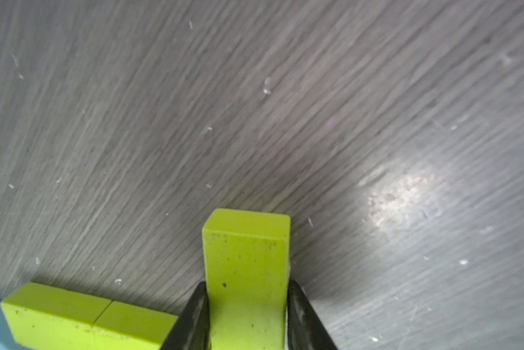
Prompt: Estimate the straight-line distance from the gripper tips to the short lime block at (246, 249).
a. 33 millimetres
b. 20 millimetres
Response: a

